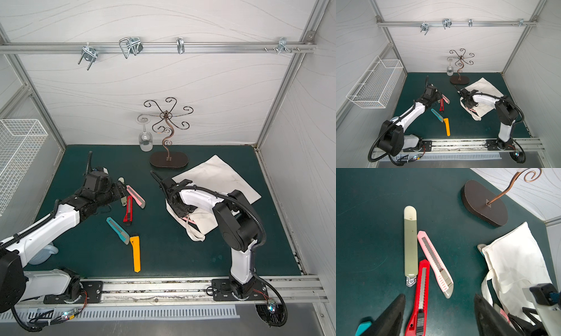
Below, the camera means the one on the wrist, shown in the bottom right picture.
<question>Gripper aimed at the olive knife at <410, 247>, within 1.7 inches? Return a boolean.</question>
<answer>false</answer>
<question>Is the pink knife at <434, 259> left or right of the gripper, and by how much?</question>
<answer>0.5 inches left</answer>
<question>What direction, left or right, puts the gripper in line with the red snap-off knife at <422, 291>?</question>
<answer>left</answer>
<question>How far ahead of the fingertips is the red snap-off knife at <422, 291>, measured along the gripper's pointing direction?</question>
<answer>3.2 inches</answer>
